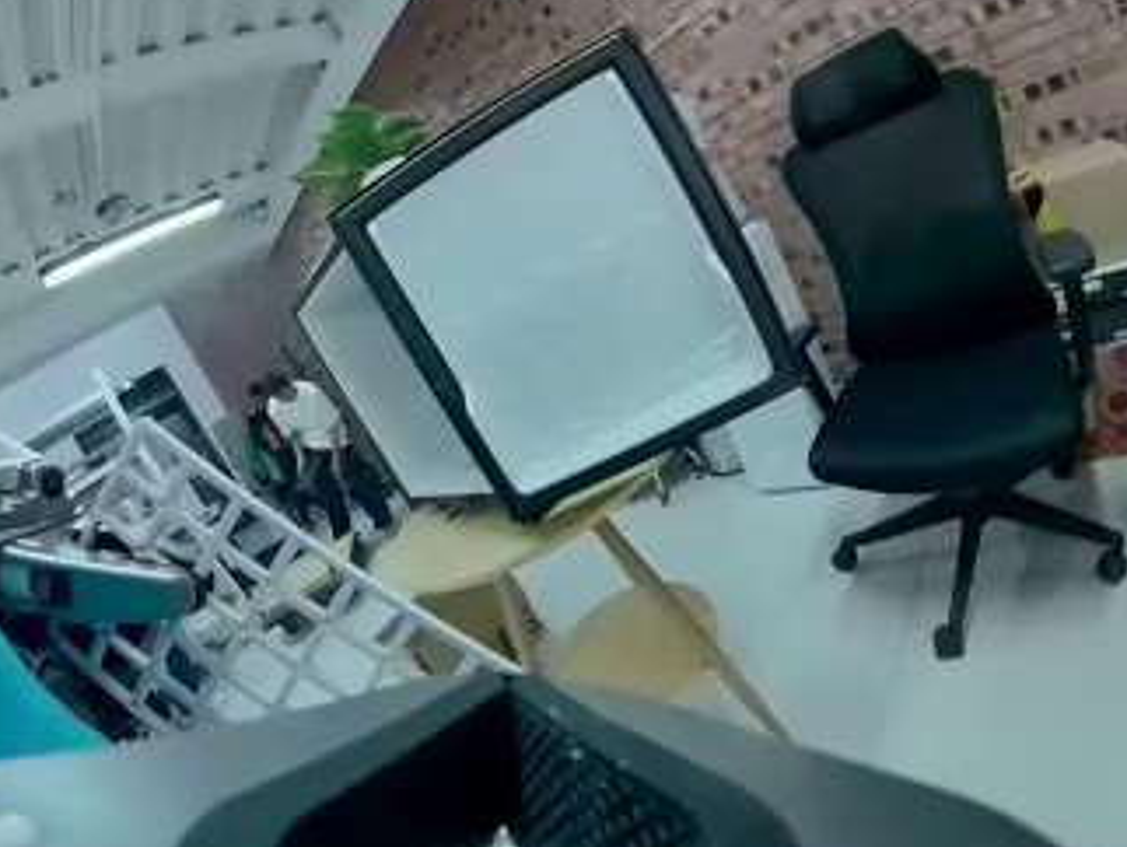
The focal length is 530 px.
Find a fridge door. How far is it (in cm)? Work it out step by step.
Position in the image: (579, 281)
Edges: (474, 118), (661, 454)
Size in pixels = sqrt((661 - 474)^2 + (454 - 118)^2) = 385 px
Actual size ≈ 43.1 cm
Distance = focal length * actual size / size in pixels = 530 * 43.1 / 385 = 59.3 cm
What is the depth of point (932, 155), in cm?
83.8
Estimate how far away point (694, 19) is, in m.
1.37
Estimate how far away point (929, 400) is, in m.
0.81
